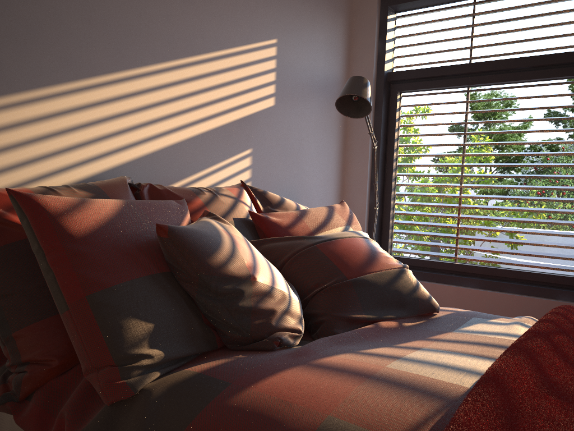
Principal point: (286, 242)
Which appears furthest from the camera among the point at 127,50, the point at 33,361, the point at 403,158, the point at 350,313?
the point at 403,158

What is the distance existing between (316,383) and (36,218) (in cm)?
83

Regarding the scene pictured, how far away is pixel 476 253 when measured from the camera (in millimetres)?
3327

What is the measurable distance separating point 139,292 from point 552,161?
2703mm

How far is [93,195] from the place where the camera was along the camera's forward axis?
1.72 m

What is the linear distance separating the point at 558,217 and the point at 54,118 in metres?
2.80

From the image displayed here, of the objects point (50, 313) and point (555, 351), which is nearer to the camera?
point (555, 351)

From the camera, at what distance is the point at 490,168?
324cm

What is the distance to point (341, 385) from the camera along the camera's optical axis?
1.17 meters

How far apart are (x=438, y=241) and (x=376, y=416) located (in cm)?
261

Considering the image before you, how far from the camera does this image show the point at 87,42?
76.0 inches

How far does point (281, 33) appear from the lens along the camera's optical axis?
290cm

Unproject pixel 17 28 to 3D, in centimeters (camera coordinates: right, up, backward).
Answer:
(-93, 74, -172)

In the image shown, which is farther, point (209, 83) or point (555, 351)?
point (209, 83)

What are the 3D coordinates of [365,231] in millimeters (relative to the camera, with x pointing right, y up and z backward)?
(574, 83, -3618)

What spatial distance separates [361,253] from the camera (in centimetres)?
195

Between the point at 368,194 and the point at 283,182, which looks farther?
the point at 368,194

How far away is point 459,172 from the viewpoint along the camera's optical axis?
3358 mm

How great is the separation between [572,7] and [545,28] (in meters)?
0.17

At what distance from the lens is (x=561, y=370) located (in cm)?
116

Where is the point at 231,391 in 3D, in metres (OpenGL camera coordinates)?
(-0.13, -0.36, -1.19)

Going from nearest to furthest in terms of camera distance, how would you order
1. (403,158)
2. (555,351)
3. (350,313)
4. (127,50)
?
(555,351) < (350,313) < (127,50) < (403,158)

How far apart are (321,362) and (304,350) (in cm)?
10
